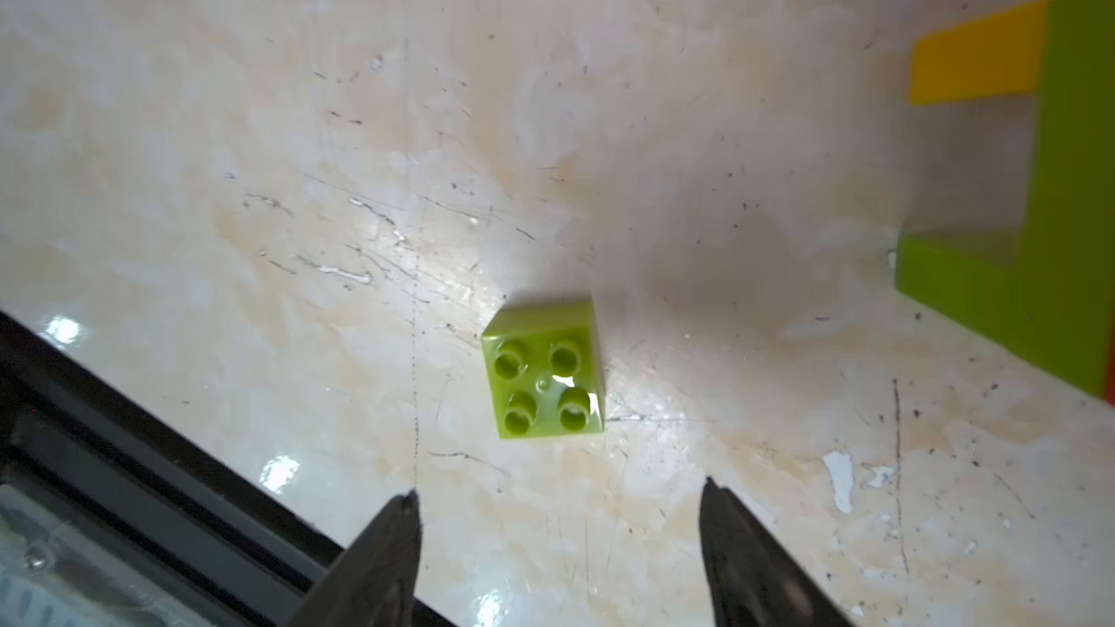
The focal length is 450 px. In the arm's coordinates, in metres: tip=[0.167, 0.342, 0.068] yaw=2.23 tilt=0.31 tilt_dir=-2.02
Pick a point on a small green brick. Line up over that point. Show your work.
Small green brick: at (535, 340)
Going straight down, the gripper lands at: (577, 431)
Error right in the picture ≈ -0.012 m
Error up in the picture ≈ 0.023 m
Picture right, in the arm's axes = (cos(yaw), sin(yaw)) = (cos(2.23), sin(2.23)) = (-0.612, 0.790)
Picture up, in the arm's axes = (-sin(yaw), cos(yaw)) = (-0.790, -0.612)
Move = error right · picture right + error up · picture up = -0.012 · (-0.612, 0.790) + 0.023 · (-0.790, -0.612) = (-0.011, -0.024) m
Goal = tip + move = (0.167, 0.342) + (-0.011, -0.024) = (0.156, 0.318) m
Length of the move = √((-0.011)² + (-0.024)²) = 0.026 m
Already lined up (within 0.02 m)? 0.026 ≥ 0.02, so no
